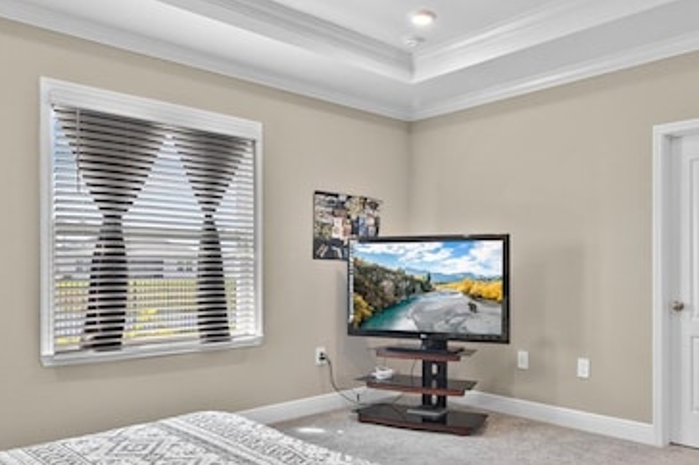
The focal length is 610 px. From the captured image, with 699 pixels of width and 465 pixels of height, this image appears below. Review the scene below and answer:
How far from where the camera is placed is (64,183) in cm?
350

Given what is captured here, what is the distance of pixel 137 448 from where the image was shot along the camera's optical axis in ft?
5.89

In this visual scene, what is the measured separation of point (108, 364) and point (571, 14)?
11.0 feet

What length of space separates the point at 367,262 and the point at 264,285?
74cm

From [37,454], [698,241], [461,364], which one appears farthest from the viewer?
[461,364]

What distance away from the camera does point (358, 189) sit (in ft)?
15.9

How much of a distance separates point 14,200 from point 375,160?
2.58 metres

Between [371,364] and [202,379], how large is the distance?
1.43m

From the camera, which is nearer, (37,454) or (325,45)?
(37,454)

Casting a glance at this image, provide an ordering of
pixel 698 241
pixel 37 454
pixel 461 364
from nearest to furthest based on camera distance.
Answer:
pixel 37 454, pixel 698 241, pixel 461 364

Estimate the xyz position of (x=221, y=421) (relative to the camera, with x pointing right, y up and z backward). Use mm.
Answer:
(-430, -648, -2075)

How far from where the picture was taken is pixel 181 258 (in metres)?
3.90

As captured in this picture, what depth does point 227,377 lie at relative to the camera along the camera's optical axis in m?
4.03

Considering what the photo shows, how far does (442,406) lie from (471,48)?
8.04ft

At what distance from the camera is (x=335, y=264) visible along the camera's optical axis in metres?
4.64

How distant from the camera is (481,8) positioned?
3657 mm

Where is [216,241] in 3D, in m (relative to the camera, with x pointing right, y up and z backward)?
(-0.85, -0.07, -4.06)

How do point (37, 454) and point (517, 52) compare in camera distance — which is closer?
point (37, 454)

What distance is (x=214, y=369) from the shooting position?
3.98 meters

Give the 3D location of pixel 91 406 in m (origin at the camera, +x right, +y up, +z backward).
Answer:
(-1.43, -0.98, -3.49)

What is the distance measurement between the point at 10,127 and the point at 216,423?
2177 mm

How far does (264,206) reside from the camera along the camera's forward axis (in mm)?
4298
